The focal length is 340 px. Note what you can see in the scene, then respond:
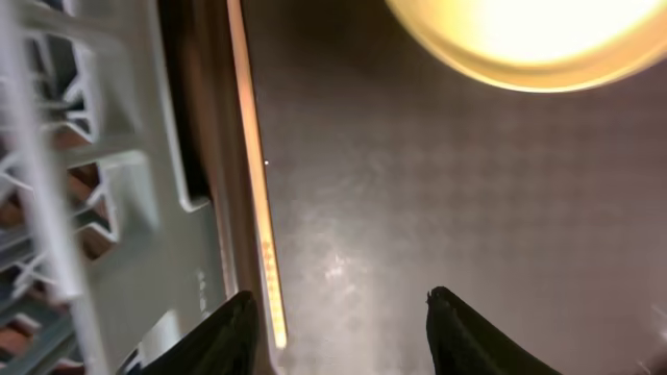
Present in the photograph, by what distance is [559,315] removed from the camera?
0.723 ft

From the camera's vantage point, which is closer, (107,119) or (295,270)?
(107,119)

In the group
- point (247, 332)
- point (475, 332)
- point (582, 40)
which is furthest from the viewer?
point (582, 40)

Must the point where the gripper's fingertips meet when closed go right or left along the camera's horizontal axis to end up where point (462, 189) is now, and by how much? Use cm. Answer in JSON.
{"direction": "right", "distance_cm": 7.4}

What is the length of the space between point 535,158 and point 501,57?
6.1 cm

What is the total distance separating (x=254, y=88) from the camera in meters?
0.18

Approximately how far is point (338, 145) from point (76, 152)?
0.12 m

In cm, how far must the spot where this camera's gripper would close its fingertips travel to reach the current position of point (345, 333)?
13.8

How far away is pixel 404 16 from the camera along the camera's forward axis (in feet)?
0.56

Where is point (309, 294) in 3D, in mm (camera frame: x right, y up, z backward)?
(-17, -66, -211)

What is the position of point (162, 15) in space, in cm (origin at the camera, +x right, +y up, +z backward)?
(-8.2, 8.2, -15.8)

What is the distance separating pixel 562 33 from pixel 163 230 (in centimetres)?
21.4

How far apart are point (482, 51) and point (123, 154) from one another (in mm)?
173

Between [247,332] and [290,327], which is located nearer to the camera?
[247,332]

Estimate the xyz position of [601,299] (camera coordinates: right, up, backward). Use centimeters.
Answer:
(17.3, -7.2, -21.8)

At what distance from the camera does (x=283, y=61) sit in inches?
6.89

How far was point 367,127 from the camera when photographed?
18.5cm

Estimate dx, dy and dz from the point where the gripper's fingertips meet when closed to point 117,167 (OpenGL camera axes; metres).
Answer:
(-0.080, 0.041, -0.028)

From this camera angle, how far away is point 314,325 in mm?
217

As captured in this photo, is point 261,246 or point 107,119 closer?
point 107,119

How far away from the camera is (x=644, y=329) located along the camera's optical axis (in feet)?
0.74

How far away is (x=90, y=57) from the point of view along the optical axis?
0.11 meters

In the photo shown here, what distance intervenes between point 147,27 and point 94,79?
34mm

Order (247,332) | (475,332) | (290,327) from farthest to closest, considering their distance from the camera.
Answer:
(290,327) → (247,332) → (475,332)

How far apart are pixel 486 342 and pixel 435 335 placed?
1.3 centimetres

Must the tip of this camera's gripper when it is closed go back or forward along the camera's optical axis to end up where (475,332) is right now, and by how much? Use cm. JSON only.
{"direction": "back", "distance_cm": 3.0}

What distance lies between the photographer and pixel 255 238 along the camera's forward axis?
0.19 meters
